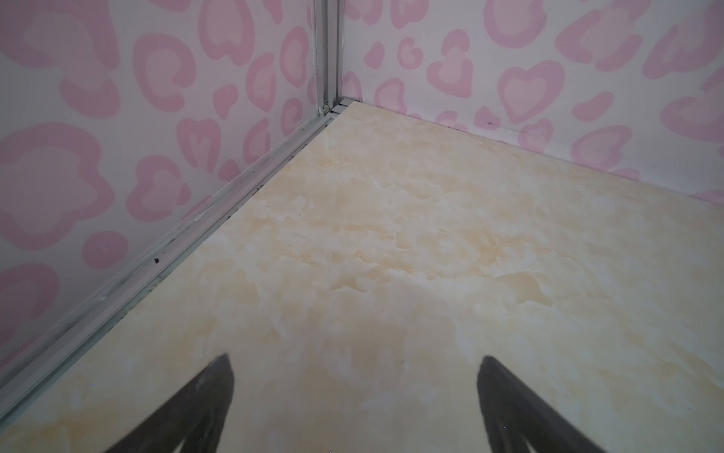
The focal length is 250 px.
Compute the depth of the point at (x=157, y=232) in camera coordinates.
27.1 centimeters.
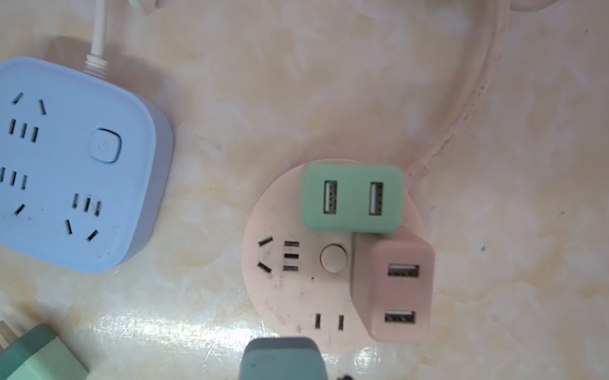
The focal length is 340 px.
Compute the depth of the point at (x=133, y=153) in camera coordinates.
17.5 centimeters.
